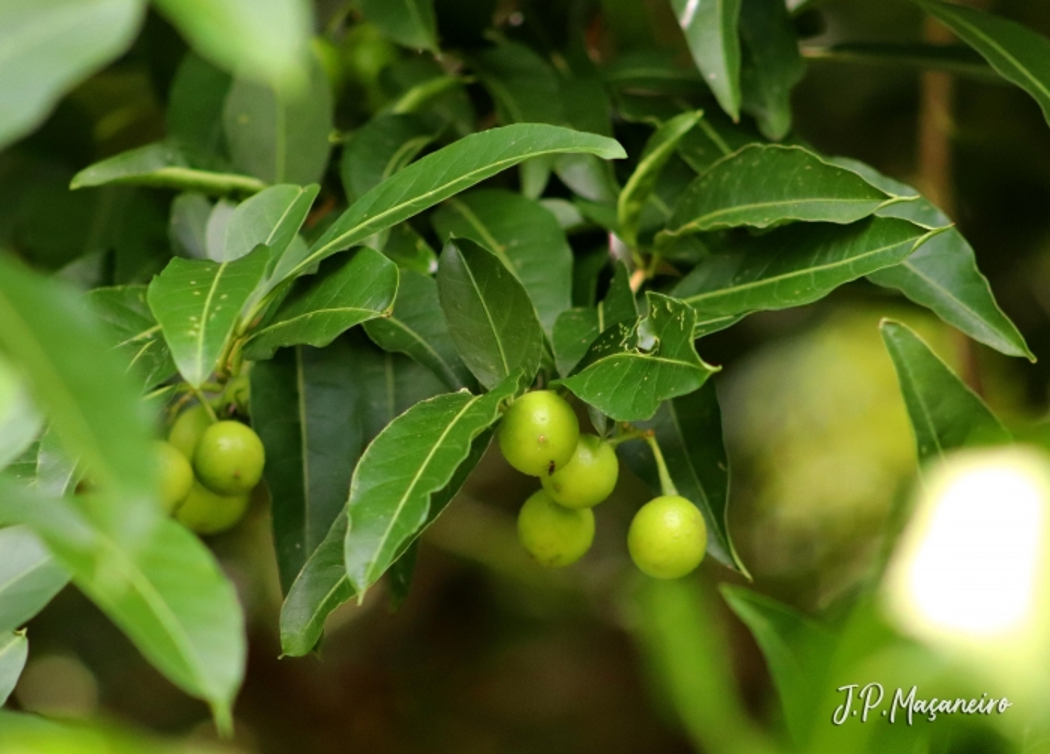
is the cluster of green fruit at (584, 489) closer than 10 centimeters to the camera
no
Pixel (969, 495) is how far from the camera, in cm? Reply in plain English.
Its depth is about 28.2 centimeters.
If I'm looking through this camera, how far away is the green fruit at (539, 433), in cm? Reply in plain English.
34.9 centimeters.
